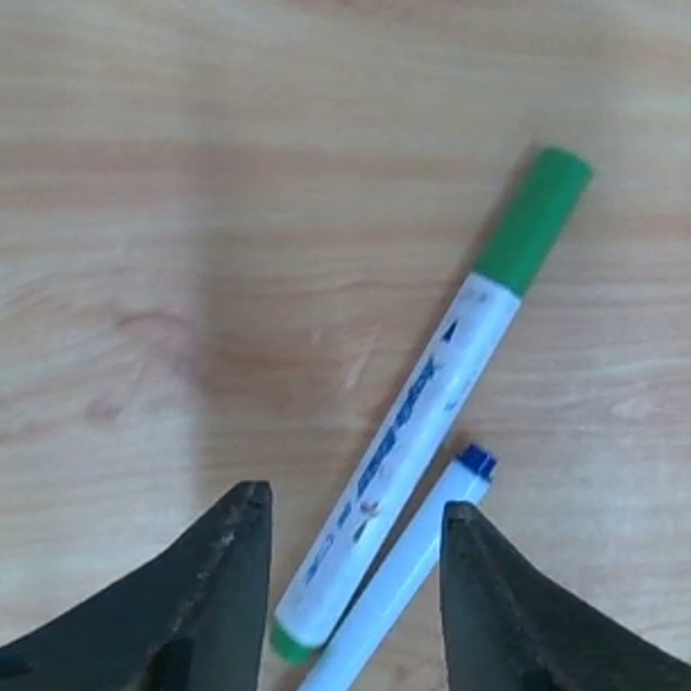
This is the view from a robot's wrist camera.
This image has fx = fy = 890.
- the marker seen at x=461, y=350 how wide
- about 1.2 cm
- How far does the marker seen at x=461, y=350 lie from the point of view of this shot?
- about 18.3 cm
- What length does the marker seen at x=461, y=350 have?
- about 12.2 cm
